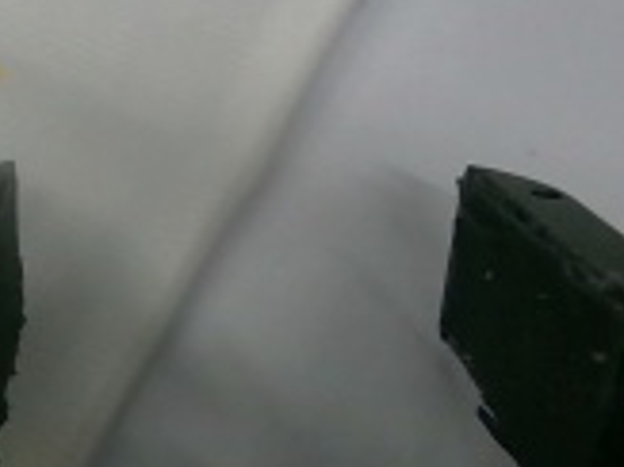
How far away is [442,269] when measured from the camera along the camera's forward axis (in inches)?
4.39

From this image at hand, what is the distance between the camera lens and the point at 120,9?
0.437ft

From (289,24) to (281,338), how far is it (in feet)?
0.176

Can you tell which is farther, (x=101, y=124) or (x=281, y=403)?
(x=101, y=124)

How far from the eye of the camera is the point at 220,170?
0.126 m

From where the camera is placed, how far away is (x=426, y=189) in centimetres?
13.1

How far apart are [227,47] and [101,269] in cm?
5.2

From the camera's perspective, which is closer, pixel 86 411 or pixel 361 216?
pixel 86 411

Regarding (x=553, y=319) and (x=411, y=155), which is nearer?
(x=553, y=319)

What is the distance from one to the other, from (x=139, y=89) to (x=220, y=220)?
2.5 cm

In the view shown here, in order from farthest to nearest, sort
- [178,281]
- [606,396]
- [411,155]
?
[411,155] > [178,281] > [606,396]

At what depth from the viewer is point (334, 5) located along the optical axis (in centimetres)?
14.1

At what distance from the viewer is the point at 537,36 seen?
0.489 ft

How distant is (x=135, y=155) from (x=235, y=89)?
0.020 metres

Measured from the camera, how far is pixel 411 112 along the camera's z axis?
0.452ft

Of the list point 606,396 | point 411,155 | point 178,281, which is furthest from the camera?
point 411,155

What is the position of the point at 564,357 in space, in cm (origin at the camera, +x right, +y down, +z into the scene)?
(2.2, 1.1, 8.2)

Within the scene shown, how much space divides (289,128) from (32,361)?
5.8 cm

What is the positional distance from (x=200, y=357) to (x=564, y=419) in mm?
38

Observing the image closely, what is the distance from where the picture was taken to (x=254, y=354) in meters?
0.101

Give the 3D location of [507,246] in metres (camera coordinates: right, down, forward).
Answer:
(0.019, 0.001, 0.091)

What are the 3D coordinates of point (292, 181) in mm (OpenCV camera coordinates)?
(-3, -8, 129)

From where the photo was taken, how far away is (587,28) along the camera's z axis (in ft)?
0.497
